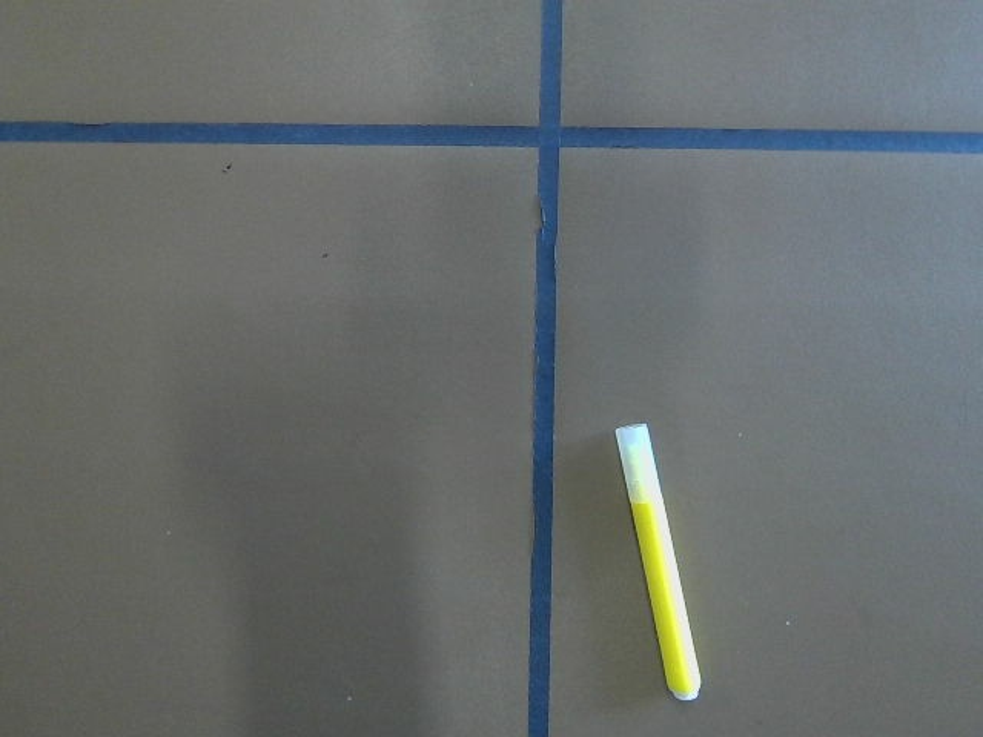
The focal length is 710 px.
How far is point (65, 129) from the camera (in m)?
0.354
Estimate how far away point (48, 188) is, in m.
0.354
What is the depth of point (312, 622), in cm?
35.2
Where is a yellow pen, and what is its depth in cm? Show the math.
Location: (650, 518)
Edges: (631, 426), (687, 698)
Size in the image = √((687 - 631)² + (698 - 426)²) = 278 px
Real size ≈ 13.5 cm
Depth = focal length · real size / size in the image = 710 · 13.5 / 278 = 34.5 cm
